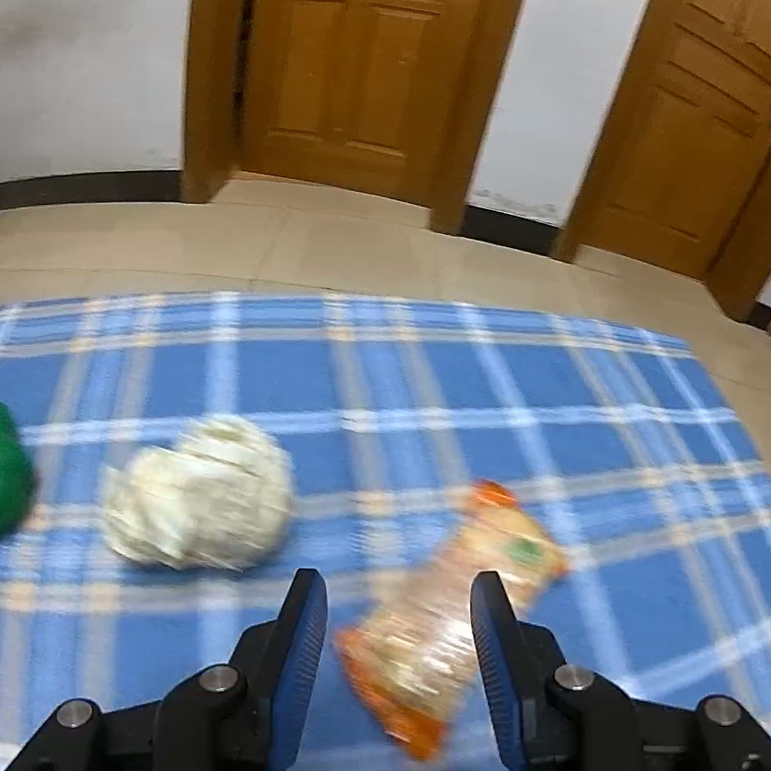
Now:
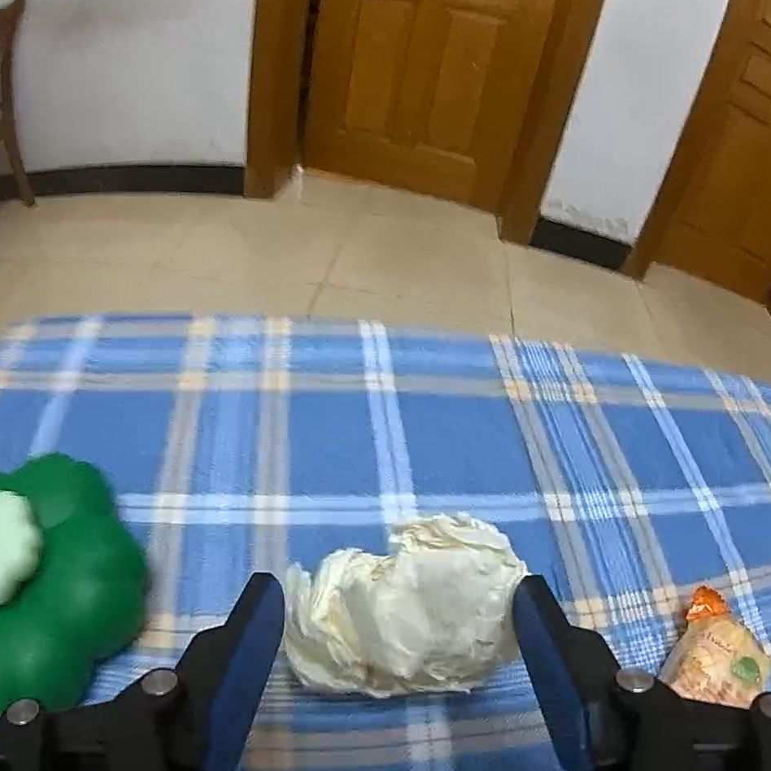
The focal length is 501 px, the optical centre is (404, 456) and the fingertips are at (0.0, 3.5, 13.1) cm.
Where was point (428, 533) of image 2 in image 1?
[194, 443]
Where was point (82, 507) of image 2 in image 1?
out of view
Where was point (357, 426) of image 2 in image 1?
[200, 367]
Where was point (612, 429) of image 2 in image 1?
[429, 360]
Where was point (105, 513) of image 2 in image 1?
[5, 432]
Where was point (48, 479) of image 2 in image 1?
out of view
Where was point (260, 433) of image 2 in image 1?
[127, 377]
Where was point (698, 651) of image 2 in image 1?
[470, 533]
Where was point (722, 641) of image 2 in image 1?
[500, 526]
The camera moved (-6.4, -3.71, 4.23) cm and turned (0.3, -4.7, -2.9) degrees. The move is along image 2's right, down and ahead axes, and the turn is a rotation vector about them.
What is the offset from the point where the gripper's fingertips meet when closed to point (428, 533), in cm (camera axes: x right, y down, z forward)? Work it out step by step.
Match in image 1: (194, 443)
Lens distortion: too large to triangulate
Depth ≈ 13.9 cm
Right of the camera = (x - centre x) * depth / focal length = (428 - 404) * 13.9 / 501 = 0.7 cm
Down from the camera = (y - centre y) * depth / focal length = (533 - 456) * 13.9 / 501 = 2.1 cm
From the fingertips = (right, down, depth) - fingertips = (0.7, 2.1, 13.9) - (0.0, 3.5, 13.1) = (0.7, -1.4, 0.8) cm
If I closed now, would that point be between the fingertips? maybe
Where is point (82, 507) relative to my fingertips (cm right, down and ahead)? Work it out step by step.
Match in image 1: out of view, so can't triangulate
Depth ≈ 13.7 cm
Right of the camera ≈ -10.4 cm
Down from the camera ≈ 1.6 cm
From the fingertips = (right, down, depth) - fingertips = (-10.4, 1.6, 13.7) - (0.0, 3.5, 13.1) = (-10.4, -1.9, 0.6) cm
If I closed now, would that point be between the fingertips? no
